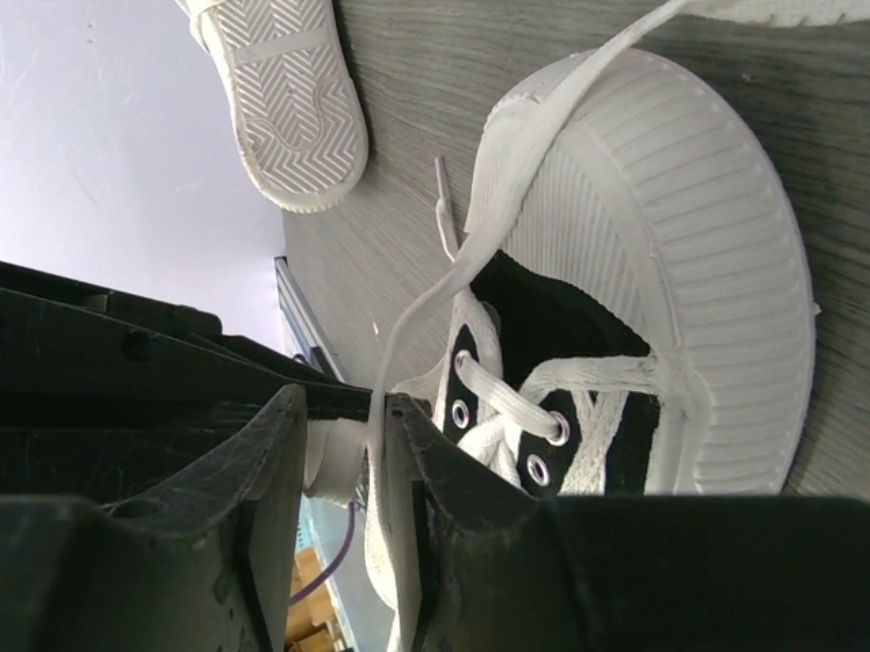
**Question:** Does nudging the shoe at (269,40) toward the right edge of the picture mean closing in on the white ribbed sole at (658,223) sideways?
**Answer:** yes

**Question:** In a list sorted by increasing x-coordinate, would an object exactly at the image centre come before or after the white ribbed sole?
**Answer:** before

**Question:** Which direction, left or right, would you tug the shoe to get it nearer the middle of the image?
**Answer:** right

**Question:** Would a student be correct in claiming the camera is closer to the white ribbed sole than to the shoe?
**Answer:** yes

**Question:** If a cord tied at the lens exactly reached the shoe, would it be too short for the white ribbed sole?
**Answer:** no

